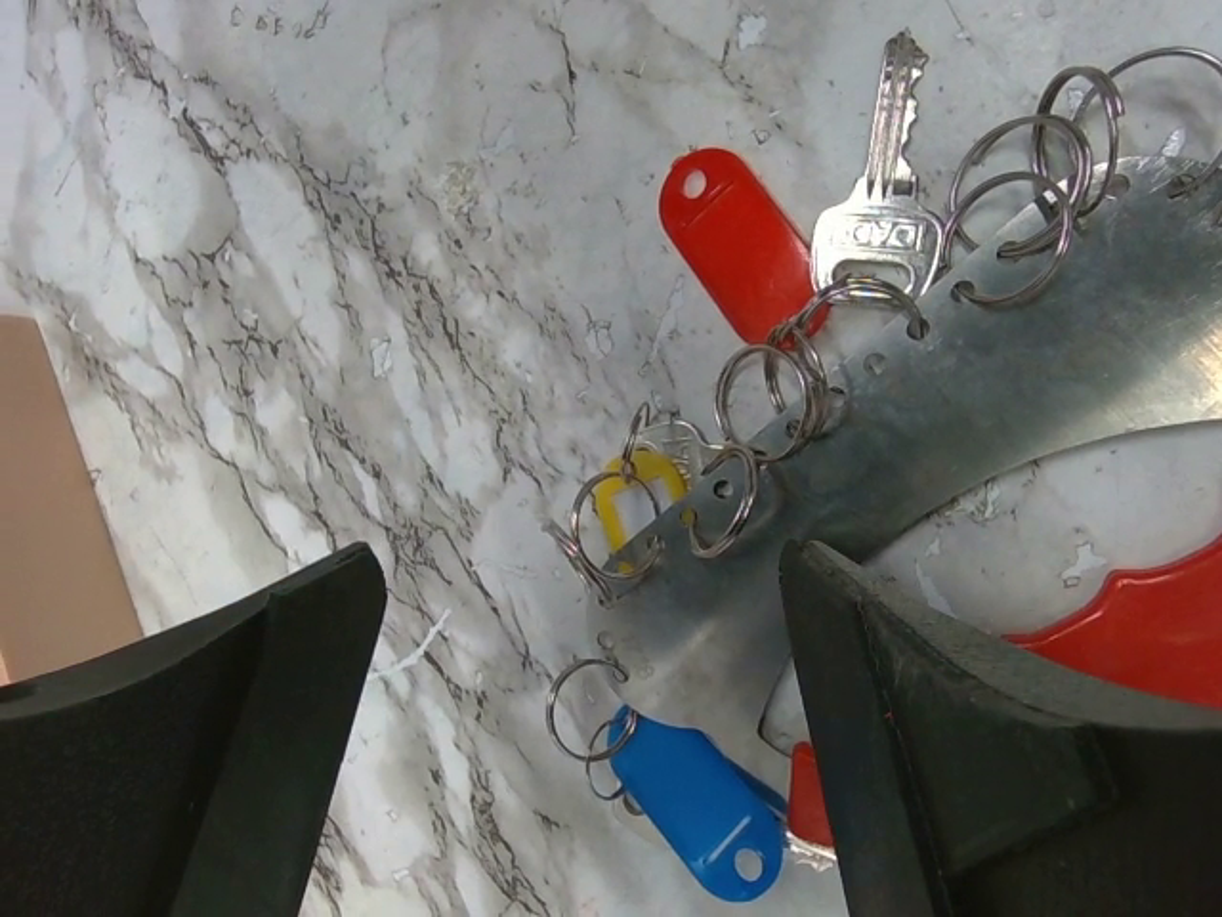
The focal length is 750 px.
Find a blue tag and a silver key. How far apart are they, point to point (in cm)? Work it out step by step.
Blue tag: at (697, 803), depth ≈ 16.2 cm
Silver key: at (875, 182), depth ≈ 14.8 cm
Gap in the image plane ≈ 13.4 cm
Depth gap = 16.2 − 14.8 = 1.4 cm
Total distance = √(gap in the image plane² + depth gap²) = √(13.4² + 1.4²) = 13.5 cm
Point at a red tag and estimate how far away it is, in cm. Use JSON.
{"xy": [736, 239], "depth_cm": 15.9}
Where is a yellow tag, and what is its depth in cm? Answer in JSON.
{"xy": [631, 512], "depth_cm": 17.4}
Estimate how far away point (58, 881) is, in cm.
6.5
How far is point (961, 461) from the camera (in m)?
0.141
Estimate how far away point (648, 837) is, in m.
0.177
